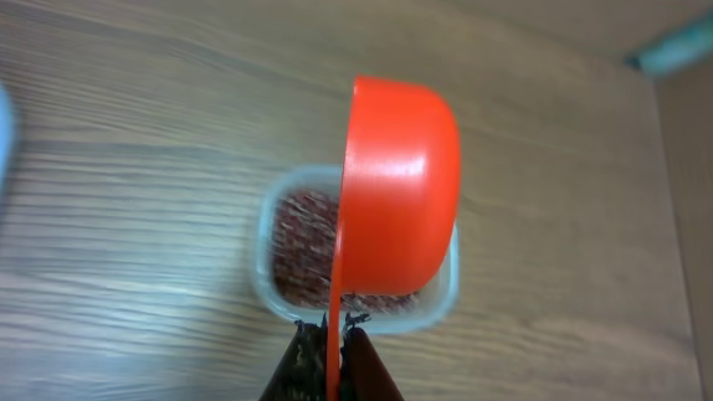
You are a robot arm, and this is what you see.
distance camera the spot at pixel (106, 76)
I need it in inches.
Somewhere near 13.0 inches.
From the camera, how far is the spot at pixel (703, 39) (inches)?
Roughly 20.9 inches.
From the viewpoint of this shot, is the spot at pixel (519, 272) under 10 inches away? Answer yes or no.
No.
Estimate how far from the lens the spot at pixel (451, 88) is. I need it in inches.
Its depth is about 18.1 inches.
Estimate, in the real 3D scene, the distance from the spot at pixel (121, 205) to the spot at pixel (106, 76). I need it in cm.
Around 11.3 centimeters, point to point.
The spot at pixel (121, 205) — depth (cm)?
31.3 centimeters.
